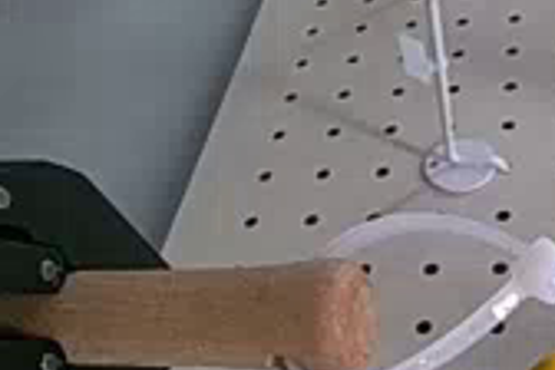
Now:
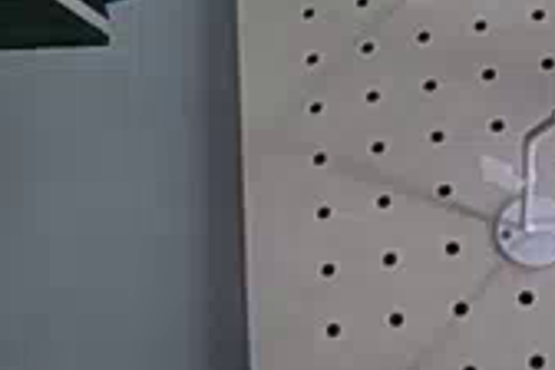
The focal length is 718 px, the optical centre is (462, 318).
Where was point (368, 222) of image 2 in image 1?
[314, 146]
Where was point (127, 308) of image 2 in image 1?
hidden
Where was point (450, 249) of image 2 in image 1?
[381, 172]
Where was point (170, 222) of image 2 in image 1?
[152, 150]
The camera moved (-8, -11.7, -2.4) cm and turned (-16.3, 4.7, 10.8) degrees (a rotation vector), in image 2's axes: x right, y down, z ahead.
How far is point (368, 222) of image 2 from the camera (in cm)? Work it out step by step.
Same point in image 1: (314, 146)
Lens distortion: small
Corrected for the turn = (314, 146) rotated by (16.3, -4.7, -10.8) degrees = (175, -56)
Disparity in y = -56 - 222 = -278 px
Pixels from centre = -56 - 318 = -374 px
Depth = (focal length × move down - pixels from centre × move ahead) / disparity = (718 × (-11.7) - (-374) × (-2.4)) / (-278) = (-8400.6 - 897.6) / (-278) = -9298.2 / (-278) = 33.4 cm
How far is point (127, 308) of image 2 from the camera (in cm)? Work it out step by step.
Same point in image 1: hidden, so can't triangulate
Depth ≈ 36.6 cm
